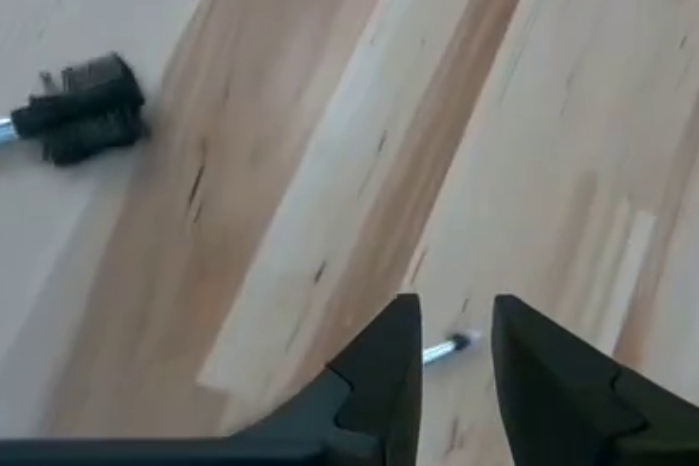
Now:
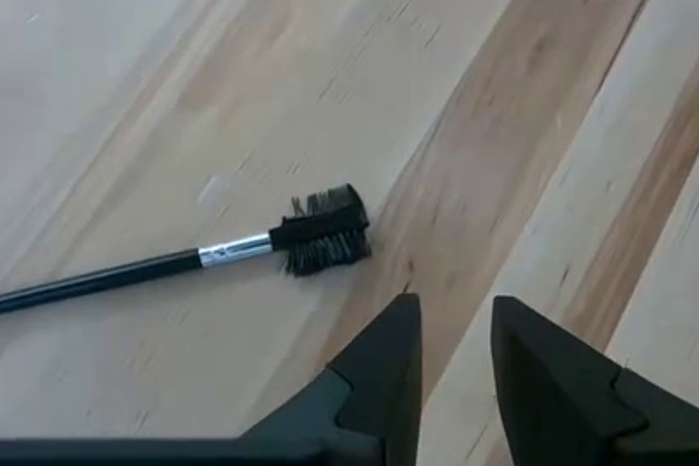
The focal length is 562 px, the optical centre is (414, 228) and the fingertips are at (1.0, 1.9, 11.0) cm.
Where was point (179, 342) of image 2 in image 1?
out of view
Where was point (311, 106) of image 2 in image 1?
out of view
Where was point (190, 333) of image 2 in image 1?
out of view
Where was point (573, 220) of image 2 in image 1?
[389, 79]
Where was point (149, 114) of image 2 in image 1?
out of view
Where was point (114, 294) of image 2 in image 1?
out of view
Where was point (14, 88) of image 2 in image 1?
out of view
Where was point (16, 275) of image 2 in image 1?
out of view
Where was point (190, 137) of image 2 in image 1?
out of view
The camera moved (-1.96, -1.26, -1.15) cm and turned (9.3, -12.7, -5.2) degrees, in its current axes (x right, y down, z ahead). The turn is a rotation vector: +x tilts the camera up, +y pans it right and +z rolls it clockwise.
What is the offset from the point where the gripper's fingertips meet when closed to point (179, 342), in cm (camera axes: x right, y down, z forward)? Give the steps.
In image 1: out of view, so can't triangulate
Depth by eye ≈ 15.7 cm
Right of the camera = (x - centre x) · depth / focal length = (179 - 414) · 15.7 / 562 = -6.6 cm
Down from the camera = (y - centre y) · depth / focal length = (342 - 228) · 15.7 / 562 = 3.2 cm
Offset = (right, down, depth) - fingertips = (-6.6, 3.2, 15.7) - (1.0, 1.9, 11.0) = (-7.6, 1.3, 4.7) cm
Between the fingers? no
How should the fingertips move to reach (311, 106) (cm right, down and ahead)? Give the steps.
In image 1: out of view, so can't triangulate
Depth by eye ≈ 17.7 cm
Right of the camera = (x - centre x) · depth / focal length = (311 - 414) · 17.7 / 562 = -3.2 cm
Down from the camera = (y - centre y) · depth / focal length = (106 - 228) · 17.7 / 562 = -3.8 cm
Offset = (right, down, depth) - fingertips = (-3.2, -3.8, 17.7) - (1.0, 1.9, 11.0) = (-4.2, -5.7, 6.7) cm
Between the fingers? no
